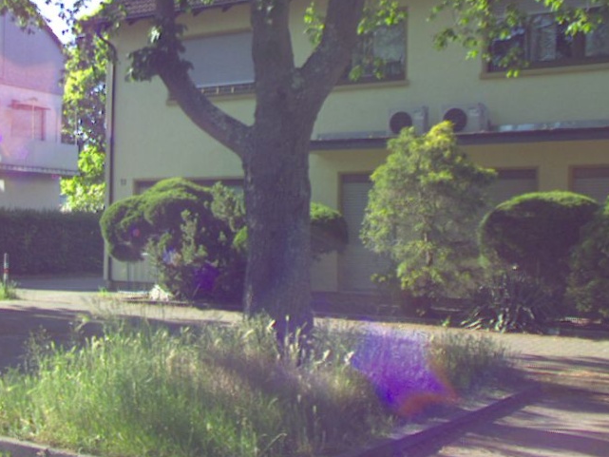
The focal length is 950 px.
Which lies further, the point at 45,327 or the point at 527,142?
the point at 527,142

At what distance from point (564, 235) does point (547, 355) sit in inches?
119

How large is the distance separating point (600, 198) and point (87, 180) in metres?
24.4

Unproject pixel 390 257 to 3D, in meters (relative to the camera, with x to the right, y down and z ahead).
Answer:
(1.27, 0.43, 15.79)

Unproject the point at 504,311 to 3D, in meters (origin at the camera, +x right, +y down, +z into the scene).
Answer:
(2.73, 1.13, 14.66)

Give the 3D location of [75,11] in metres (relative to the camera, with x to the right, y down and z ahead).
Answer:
(-3.69, -3.43, 14.95)

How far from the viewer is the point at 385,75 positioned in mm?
18905

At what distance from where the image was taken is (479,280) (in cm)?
1512

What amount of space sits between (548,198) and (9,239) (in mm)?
14019

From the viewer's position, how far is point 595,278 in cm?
1410

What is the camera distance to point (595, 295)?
46.0 feet

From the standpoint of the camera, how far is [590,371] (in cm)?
1138

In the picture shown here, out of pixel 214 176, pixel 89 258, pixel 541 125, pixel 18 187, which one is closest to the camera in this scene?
pixel 541 125

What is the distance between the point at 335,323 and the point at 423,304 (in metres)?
7.71

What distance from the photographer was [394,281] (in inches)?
607

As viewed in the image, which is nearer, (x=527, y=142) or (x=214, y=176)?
(x=527, y=142)

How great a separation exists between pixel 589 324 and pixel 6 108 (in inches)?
791

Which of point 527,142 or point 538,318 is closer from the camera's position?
point 538,318

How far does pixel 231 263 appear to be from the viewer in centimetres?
1687

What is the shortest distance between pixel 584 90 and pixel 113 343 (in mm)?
9146

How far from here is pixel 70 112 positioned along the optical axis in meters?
37.7

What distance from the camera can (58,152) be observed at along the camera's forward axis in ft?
101

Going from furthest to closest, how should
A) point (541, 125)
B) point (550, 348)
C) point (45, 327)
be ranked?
point (541, 125)
point (45, 327)
point (550, 348)
